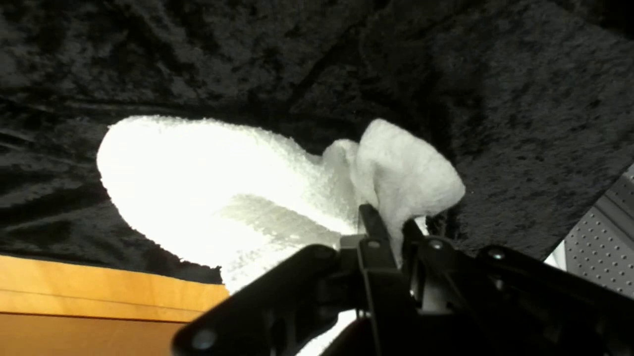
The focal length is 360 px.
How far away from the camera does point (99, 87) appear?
0.20m

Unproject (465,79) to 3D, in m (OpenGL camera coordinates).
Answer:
(0.076, 0.052, -0.188)

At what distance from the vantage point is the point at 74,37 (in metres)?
0.18

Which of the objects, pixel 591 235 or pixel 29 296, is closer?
pixel 29 296

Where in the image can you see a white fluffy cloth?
(198, 163)

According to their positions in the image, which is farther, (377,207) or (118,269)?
(118,269)

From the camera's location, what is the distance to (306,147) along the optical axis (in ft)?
0.71

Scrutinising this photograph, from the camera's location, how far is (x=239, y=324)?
0.291 ft

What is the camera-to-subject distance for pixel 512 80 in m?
0.19

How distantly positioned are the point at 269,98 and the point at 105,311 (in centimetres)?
28.6

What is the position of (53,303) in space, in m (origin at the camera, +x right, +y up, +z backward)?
(-0.249, -0.116, -0.341)

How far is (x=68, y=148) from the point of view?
0.733 ft

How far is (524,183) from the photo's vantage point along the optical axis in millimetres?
233

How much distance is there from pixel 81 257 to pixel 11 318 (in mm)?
146

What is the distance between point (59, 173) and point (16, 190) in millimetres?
39

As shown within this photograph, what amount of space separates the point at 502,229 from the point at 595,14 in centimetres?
14.7

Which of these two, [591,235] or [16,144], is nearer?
[16,144]

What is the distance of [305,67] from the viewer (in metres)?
0.19
